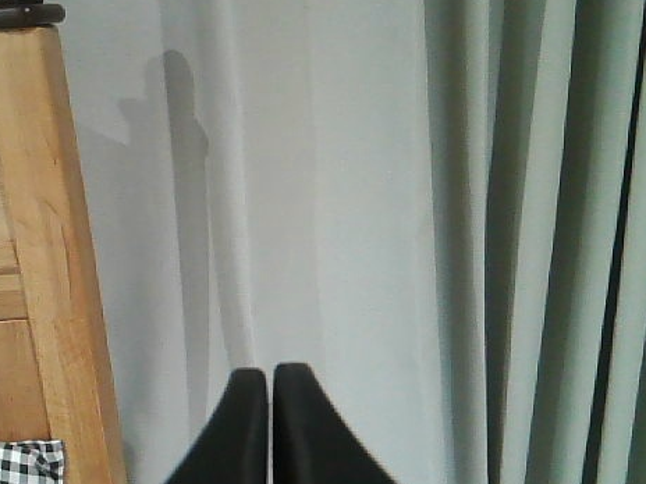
Estimate the true distance between pixel (x=178, y=224) and pixel (x=500, y=49).
Answer: ~452 millimeters.
Please estimate how far pixel (x=318, y=61) lies from pixel (x=428, y=380).
Answer: ~402 millimeters.
Looking at this photo, what's the depth of pixel (x=428, y=380)?
Answer: ~857 millimeters.
